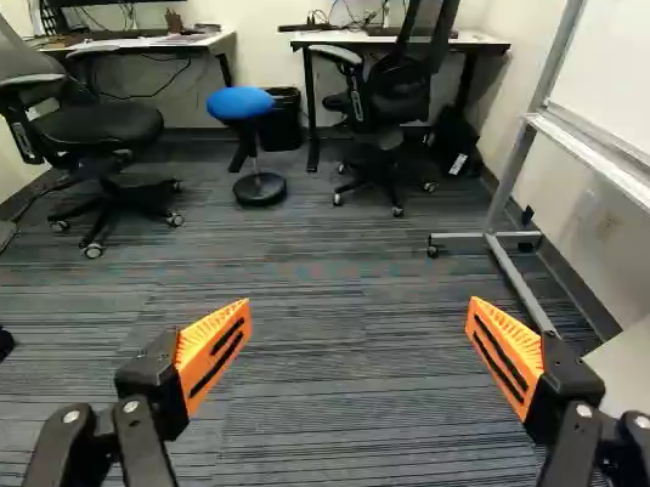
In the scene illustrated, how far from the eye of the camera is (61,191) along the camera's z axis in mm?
1984

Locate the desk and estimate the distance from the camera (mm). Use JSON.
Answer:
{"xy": [476, 44], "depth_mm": 1547}

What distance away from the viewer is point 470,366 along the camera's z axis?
3.203ft

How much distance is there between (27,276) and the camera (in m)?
1.43

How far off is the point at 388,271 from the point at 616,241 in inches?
33.92

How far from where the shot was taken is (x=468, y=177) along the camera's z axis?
6.338 feet

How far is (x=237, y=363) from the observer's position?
105.3 cm

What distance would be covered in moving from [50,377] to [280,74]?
7.061 feet

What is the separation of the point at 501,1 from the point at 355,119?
4.206 ft

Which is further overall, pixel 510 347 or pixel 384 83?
pixel 384 83

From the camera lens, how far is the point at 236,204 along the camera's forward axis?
181.0 centimetres

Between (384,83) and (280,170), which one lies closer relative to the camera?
(384,83)

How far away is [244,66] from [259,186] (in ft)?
3.40

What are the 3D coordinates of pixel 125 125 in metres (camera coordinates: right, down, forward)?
(-0.879, -0.524, 1.357)

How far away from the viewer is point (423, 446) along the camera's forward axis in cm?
82.0

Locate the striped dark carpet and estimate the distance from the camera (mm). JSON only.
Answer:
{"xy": [342, 386], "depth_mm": 967}

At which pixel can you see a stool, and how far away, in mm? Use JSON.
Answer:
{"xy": [241, 103], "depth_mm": 1371}

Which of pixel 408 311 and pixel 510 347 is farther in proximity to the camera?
pixel 408 311

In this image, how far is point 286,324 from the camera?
1.16m

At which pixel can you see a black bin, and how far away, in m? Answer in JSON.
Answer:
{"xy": [282, 120], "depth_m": 2.190}

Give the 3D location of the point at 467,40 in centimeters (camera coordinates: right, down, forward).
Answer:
(82.3, -118.1, 158.9)
